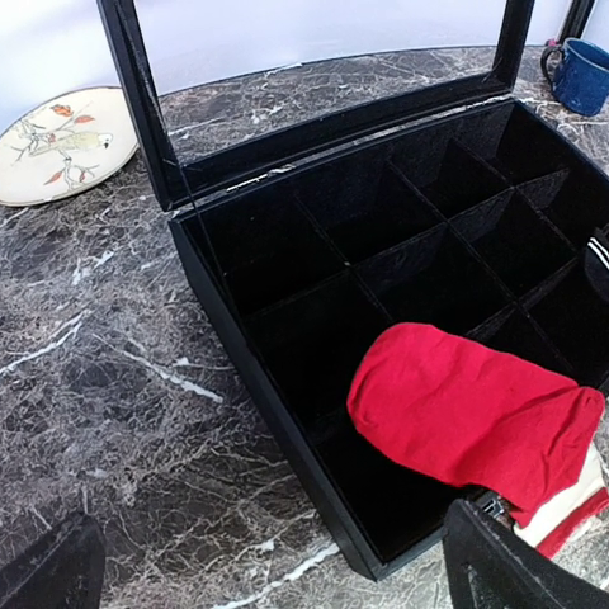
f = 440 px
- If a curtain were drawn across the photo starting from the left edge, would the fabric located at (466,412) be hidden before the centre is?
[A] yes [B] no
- [B]
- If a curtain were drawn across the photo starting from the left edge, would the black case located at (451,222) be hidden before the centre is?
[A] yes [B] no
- [B]
